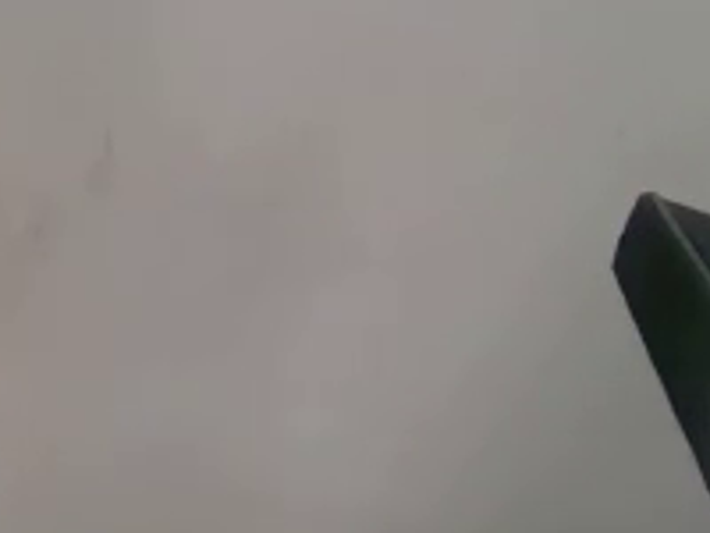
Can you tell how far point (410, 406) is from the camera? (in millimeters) Approx. 397 millimeters
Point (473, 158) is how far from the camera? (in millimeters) Approx. 335 millimeters
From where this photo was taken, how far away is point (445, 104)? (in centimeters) Approx. 32.2 centimeters
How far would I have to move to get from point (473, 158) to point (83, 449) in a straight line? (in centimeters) Approx. 16.4 centimeters
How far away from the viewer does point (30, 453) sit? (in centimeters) Approx. 38.4 centimeters
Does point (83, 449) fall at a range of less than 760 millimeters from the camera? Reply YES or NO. YES
